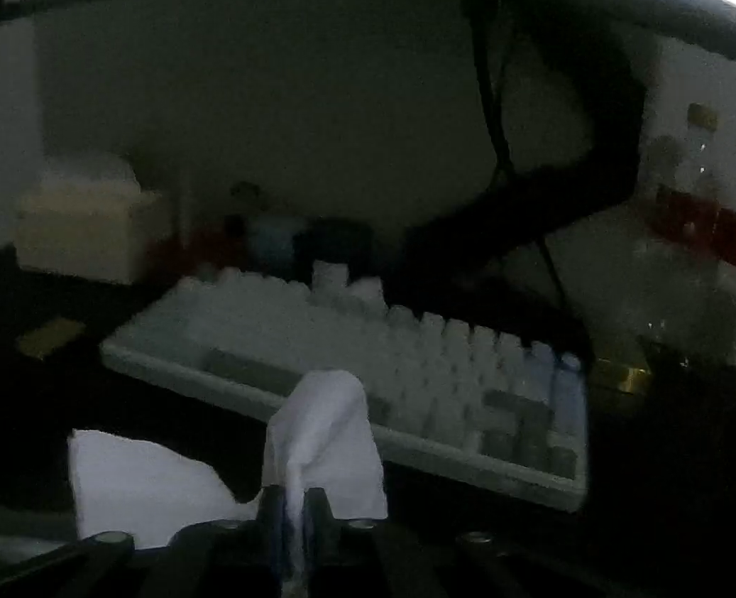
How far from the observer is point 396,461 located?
28.7cm

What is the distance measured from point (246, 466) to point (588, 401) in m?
0.256

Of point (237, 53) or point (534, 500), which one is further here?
point (237, 53)

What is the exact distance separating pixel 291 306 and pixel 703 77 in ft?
1.451

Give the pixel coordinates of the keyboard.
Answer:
[368,376]

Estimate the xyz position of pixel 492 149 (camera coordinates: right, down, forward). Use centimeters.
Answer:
(12.2, -14.5, 50.5)

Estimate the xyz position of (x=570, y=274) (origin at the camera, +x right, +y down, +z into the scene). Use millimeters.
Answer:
(202, -29, 516)

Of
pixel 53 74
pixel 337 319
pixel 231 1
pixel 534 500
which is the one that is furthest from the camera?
pixel 53 74

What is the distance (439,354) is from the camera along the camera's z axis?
0.355m

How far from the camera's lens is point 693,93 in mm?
424

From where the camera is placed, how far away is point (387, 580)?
0.069m

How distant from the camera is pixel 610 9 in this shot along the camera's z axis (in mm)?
232

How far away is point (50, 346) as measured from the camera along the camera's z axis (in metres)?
0.339

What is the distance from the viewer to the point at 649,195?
47.1 centimetres

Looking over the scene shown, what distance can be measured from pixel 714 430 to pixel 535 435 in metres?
0.199

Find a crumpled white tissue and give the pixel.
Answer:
[325, 444]

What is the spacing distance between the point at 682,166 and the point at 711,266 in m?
0.104

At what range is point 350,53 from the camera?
0.509 meters

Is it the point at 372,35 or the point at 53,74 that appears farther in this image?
the point at 53,74
